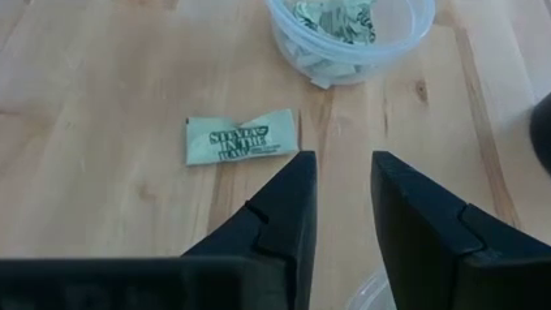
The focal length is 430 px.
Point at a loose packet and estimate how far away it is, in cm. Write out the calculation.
Location: (240, 136)
Edge pixels: (185, 142), (298, 132)
Size in the image = √((298 − 185)² + (142 − 132)²) = 113 px
Actual size ≈ 6.3 cm
Depth = focal length × actual size / size in the image = 430 × 6.3 / 113 = 24.0 cm
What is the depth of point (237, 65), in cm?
26.9
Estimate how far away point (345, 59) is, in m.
0.231
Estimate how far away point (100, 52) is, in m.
0.253
